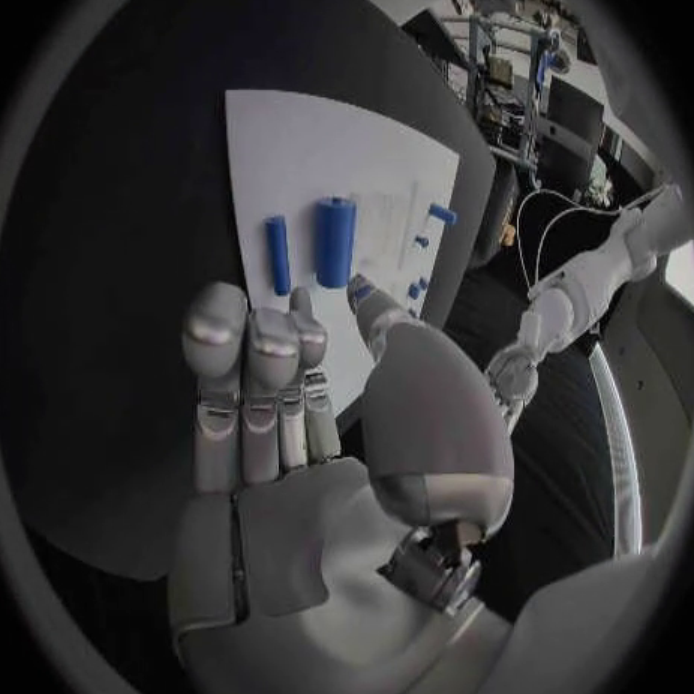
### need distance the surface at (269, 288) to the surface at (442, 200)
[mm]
approx. 319 millimeters

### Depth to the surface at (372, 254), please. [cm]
approx. 23.3 centimeters

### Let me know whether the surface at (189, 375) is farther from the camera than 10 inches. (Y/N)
N

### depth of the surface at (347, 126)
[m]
approx. 0.129 meters

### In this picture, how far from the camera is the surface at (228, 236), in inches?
approx. 4.6 inches

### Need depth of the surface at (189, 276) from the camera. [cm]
approx. 10.8 centimeters

